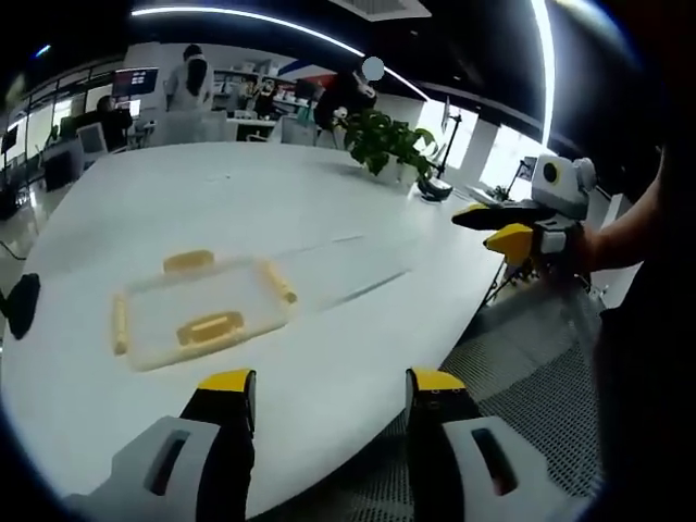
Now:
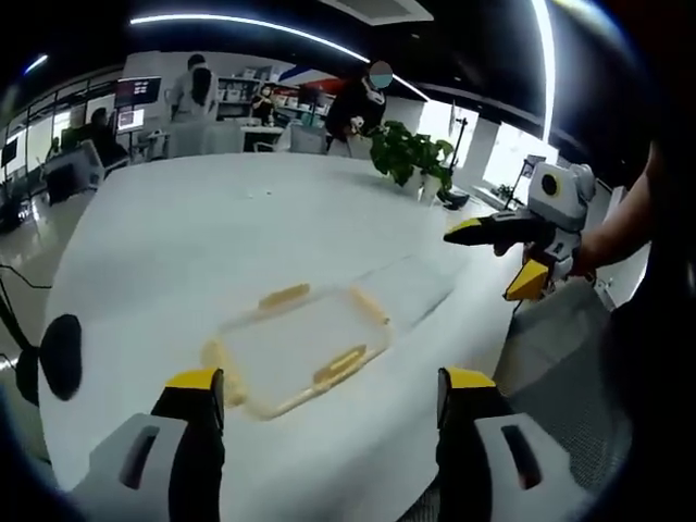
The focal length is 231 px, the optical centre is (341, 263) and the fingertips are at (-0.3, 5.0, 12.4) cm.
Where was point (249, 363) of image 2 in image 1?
[141, 321]
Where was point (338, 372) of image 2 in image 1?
[208, 337]
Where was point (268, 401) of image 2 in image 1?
[141, 354]
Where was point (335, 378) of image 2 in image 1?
[208, 344]
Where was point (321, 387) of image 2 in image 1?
[195, 350]
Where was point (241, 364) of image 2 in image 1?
[134, 320]
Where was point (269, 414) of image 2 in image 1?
[140, 366]
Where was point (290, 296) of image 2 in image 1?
[194, 262]
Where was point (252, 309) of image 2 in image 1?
[159, 272]
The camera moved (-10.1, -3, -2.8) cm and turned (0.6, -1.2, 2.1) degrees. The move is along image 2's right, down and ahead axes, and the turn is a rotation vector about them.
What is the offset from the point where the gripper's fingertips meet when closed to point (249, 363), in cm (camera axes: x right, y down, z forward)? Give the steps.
Same point in image 1: (141, 321)
Lens distortion: too large to triangulate
Estimated depth ≈ 18.7 cm
Right of the camera ≈ -8.5 cm
Down from the camera ≈ 9.3 cm
From the fingertips = (right, down, depth) - fingertips = (-8.5, 9.3, 18.7) - (-0.3, 5.0, 12.4) = (-8.2, 4.3, 6.3) cm
Between the fingers? no
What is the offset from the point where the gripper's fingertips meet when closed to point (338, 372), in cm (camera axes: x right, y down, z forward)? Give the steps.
Same point in image 1: (208, 337)
Lens distortion: too large to triangulate
Estimated depth ≈ 18.8 cm
Right of the camera ≈ -0.2 cm
Down from the camera ≈ 9.6 cm
From the fingertips = (right, down, depth) - fingertips = (-0.2, 9.6, 18.8) - (-0.3, 5.0, 12.4) = (0.1, 4.6, 6.4) cm
Between the fingers? no
